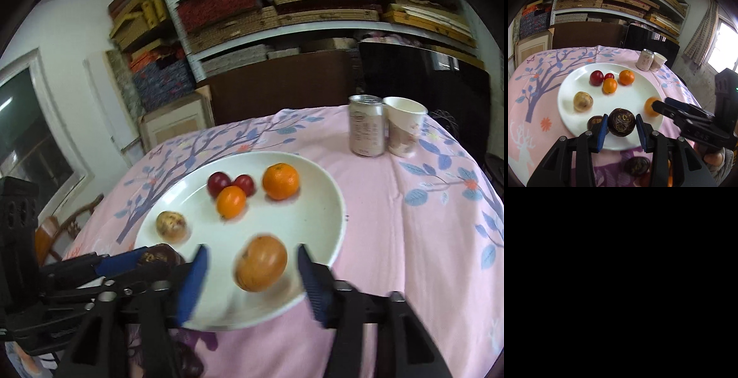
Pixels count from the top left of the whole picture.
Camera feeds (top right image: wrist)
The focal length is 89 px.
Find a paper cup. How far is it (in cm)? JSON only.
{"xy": [659, 61], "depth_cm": 35.8}
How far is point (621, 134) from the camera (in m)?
0.107
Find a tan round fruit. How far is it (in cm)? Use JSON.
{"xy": [582, 101], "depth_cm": 15.0}
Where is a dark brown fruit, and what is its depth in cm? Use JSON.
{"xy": [621, 124], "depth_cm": 10.9}
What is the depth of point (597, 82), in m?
0.222
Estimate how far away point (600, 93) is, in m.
0.222
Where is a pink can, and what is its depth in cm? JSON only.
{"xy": [644, 60], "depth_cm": 34.8}
